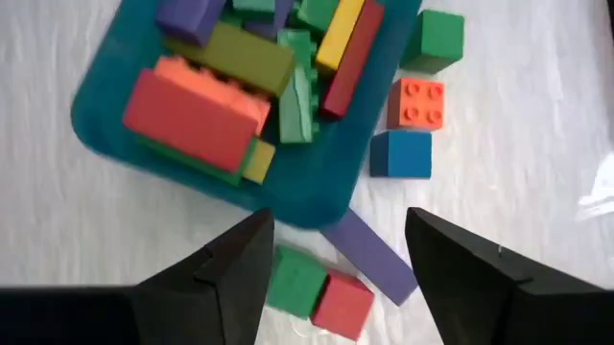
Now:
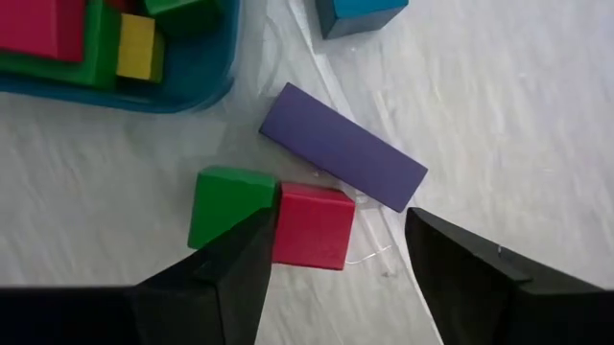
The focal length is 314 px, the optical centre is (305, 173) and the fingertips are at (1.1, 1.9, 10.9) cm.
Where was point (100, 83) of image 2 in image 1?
[237, 183]
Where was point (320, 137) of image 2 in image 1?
[357, 244]
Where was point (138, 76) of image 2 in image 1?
[256, 180]
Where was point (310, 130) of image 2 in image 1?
[352, 239]
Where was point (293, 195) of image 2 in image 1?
[337, 282]
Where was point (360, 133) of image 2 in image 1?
[380, 244]
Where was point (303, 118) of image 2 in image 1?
[350, 230]
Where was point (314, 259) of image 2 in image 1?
[340, 329]
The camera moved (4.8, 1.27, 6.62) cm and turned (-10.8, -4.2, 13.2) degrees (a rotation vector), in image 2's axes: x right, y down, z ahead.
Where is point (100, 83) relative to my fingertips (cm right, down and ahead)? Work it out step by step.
Match in image 1: (237, 183)
Lens distortion: small
Without the rotation = (237, 183) rotated by (10.8, 4.2, -13.2) degrees = (257, 137)
Disparity in x = 257 − 100 = 157 px
Pixels from centre = 257 − 305 = -48 px
Depth = (focal length × move right − pixels from centre × move ahead) / disparity = (314 × 4.8 − (-48) × 6.62) / 157 = (1507.2 − (-317.76)) / 157 = 1824.96 / 157 = 11.6 cm
Right of the camera ≈ -7.7 cm
Down from the camera ≈ -3.4 cm
From the fingertips = (right, down, depth) − fingertips = (-7.7, -3.4, 11.6) − (1.1, 1.9, 10.9) = (-8.8, -5.3, 0.7) cm
Is that point where the fingertips would close? no
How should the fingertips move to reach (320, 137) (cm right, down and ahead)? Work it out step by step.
Match in image 1: (357, 244)
Lens distortion: small
Without the rotation = (357, 244) rotated by (10.8, 4.2, -13.2) degrees = (388, 169)
Disparity in x = 388 − 320 = 68 px
Pixels from centre = 388 − 305 = 83 px
Depth = (focal length × move right − pixels from centre × move ahead) / disparity = (314 × 4.8 − 83 × 6.62) / 68 = (1507.2 − 549.46) / 68 = 957.74 / 68 = 14.1 cm
Right of the camera = (x − centre x) × depth / focal length = (320 − 305) × 14.1 / 314 = 0.7 cm
Down from the camera = (y − centre y) × depth / focal length = (137 − 173) × 14.1 / 314 = -1.6 cm
From the fingertips = (right, down, depth) − fingertips = (0.7, -1.6, 14.1) − (1.1, 1.9, 10.9) = (-0.4, -3.5, 3.2) cm
Is that point where the fingertips would close? no
